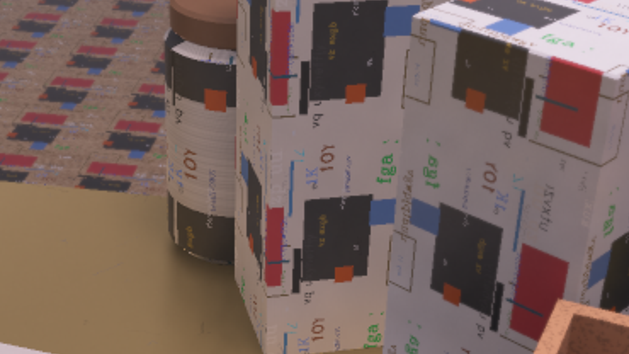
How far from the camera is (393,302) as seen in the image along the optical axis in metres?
0.40

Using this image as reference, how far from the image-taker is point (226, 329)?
537mm

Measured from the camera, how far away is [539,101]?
334 millimetres

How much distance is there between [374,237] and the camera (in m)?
0.50

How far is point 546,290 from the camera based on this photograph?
353 millimetres

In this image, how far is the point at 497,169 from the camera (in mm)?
351

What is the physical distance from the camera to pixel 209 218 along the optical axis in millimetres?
570
